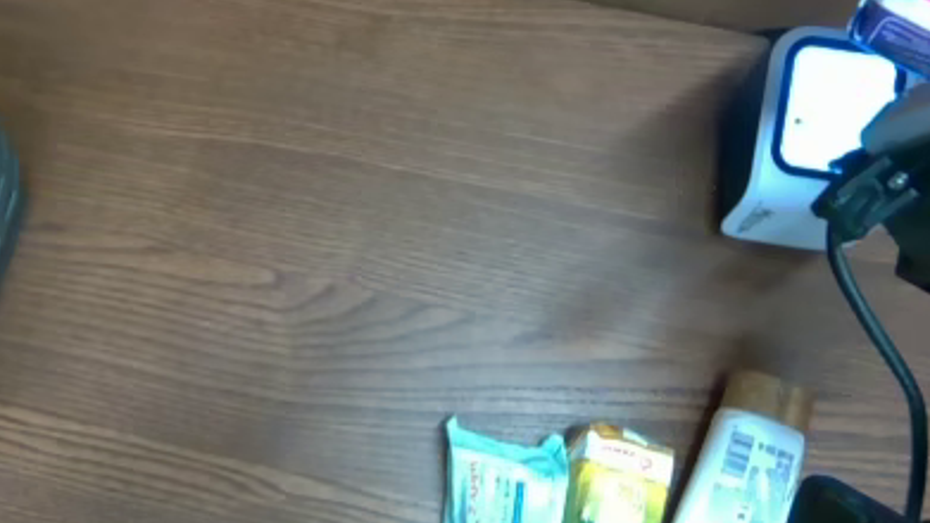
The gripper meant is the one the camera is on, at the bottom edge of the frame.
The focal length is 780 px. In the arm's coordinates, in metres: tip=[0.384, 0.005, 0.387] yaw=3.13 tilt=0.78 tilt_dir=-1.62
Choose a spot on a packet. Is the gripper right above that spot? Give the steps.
Packet: at (507, 479)
Spot straight below the gripper: (334, 509)
Error right in the image ~ 0.100 m
Error up in the image ~ 0.017 m
Image right, in the arm's axes = (cos(yaw), sin(yaw)) = (cos(3.13), sin(3.13)) = (-1.000, 0.012)
Image up, in the arm's axes = (-sin(yaw), cos(yaw)) = (-0.012, -1.000)
Move = error right * image right + error up * image up = 0.100 * (-1.000, 0.012) + 0.017 * (-0.012, -1.000) = (-0.100, -0.016) m
New position = tip + move = (0.384, 0.005) + (-0.100, -0.016) = (0.284, -0.011) m
Distance to move = sqrt((-0.100)**2 + (-0.016)**2) = 0.101 m
Lined up (within 0.02 m)? 0.101 >= 0.02, so no
